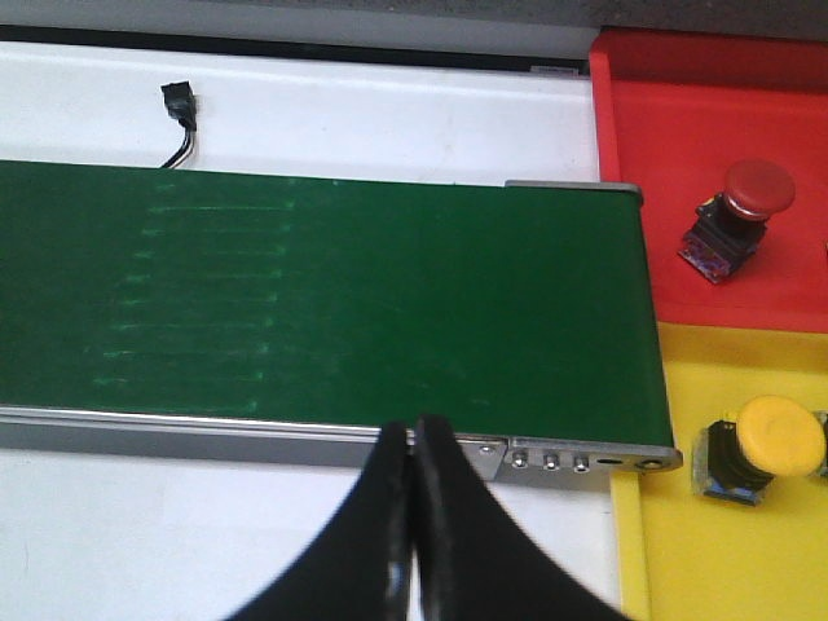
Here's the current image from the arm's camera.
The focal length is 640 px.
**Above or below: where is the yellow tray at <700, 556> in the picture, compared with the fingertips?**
Below

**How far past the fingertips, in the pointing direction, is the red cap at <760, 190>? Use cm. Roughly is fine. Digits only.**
25

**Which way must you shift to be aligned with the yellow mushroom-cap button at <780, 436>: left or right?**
right

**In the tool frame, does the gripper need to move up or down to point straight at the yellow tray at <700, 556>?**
down

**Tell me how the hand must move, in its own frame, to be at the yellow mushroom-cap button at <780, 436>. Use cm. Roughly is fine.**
16 right, 9 down and 15 forward

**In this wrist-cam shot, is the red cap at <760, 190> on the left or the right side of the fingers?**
right

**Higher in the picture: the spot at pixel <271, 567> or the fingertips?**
The fingertips

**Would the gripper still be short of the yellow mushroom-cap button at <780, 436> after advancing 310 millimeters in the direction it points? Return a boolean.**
False

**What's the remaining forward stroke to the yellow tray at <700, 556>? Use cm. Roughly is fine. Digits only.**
17

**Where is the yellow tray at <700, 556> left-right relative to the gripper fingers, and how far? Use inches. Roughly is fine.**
6 right

